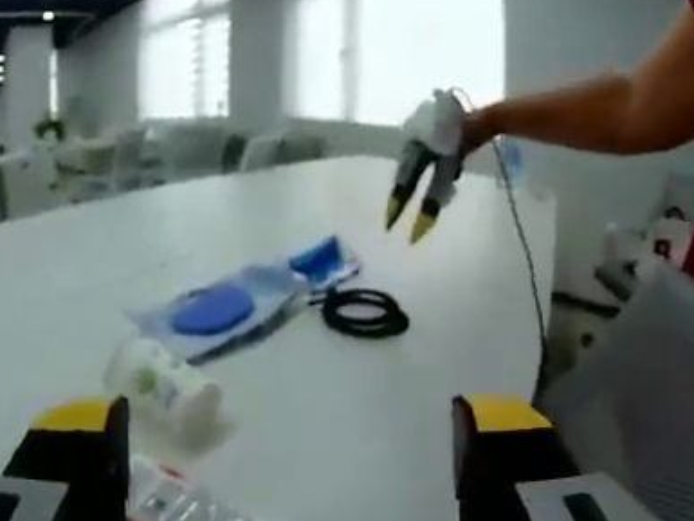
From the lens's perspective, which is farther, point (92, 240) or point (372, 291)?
point (92, 240)

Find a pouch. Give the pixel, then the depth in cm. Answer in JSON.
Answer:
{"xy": [224, 309], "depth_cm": 44.3}

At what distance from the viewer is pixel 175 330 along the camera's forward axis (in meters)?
0.40

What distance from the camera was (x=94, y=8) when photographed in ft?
11.57

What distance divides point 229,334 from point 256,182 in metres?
0.95

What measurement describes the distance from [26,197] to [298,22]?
2.56 meters

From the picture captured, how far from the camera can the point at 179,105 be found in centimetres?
350.7

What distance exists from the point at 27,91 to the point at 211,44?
10.247 ft

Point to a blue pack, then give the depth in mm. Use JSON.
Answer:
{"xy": [321, 258], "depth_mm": 601}

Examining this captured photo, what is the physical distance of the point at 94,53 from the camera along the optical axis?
4.07m

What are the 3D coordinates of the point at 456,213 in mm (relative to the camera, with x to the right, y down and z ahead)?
(310, -127, 1037)

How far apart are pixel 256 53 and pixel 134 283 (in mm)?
2966

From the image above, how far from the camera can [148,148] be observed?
2632 millimetres

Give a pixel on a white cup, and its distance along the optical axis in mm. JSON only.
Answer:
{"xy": [164, 384], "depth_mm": 257}

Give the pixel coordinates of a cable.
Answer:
[365,314]

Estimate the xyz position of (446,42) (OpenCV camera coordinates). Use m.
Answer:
(0.691, -1.380, 2.136)

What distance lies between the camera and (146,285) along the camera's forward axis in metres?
0.51

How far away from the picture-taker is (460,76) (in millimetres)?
2170

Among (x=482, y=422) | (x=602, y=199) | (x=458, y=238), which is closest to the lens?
(x=482, y=422)

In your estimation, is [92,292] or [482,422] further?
[92,292]

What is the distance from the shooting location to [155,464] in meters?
0.19
